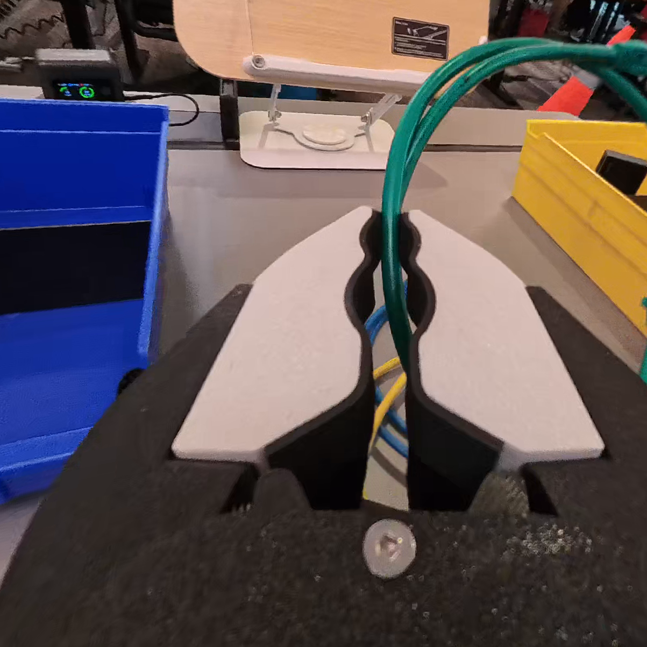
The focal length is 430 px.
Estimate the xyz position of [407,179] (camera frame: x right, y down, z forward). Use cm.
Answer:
(2.7, -4.6, 13.0)

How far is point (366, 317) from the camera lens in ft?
0.347

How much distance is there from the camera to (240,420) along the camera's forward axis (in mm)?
74

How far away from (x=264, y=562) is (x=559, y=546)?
33 mm

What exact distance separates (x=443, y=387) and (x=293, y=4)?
0.482 meters

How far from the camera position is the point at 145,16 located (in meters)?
1.549

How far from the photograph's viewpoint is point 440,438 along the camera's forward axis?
0.071 metres

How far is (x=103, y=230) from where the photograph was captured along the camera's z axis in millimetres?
315

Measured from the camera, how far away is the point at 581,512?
0.056m

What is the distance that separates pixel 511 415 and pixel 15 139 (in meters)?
0.460

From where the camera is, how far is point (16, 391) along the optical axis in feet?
1.045

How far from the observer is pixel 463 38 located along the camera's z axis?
1.449ft

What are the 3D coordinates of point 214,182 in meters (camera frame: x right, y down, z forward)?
(-0.119, -0.163, 0.498)

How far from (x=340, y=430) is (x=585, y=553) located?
0.036 m

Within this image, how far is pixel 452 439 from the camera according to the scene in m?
0.069

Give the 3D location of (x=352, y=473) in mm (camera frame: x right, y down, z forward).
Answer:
(22, 89, 285)

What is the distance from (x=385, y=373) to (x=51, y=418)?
8.32 inches
